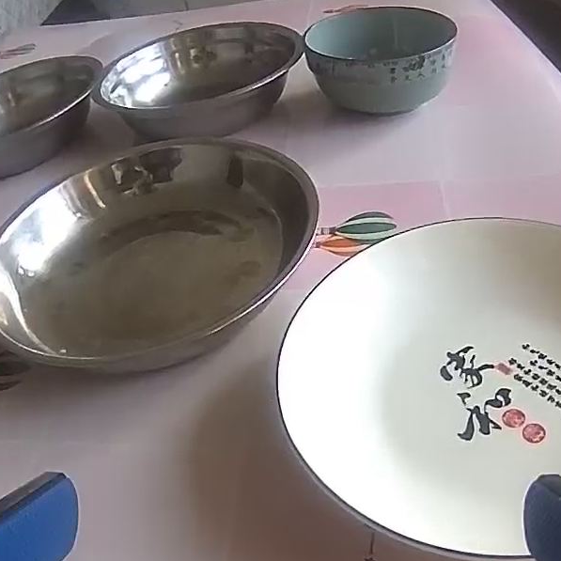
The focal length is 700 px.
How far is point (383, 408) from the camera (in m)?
0.291
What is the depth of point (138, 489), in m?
0.290
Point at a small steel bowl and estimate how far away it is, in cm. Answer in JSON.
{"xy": [8, 144], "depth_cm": 48.3}
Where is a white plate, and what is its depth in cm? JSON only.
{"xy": [468, 360], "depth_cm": 30.4}
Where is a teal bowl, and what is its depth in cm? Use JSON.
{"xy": [364, 38], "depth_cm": 52.5}
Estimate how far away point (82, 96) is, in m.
0.497
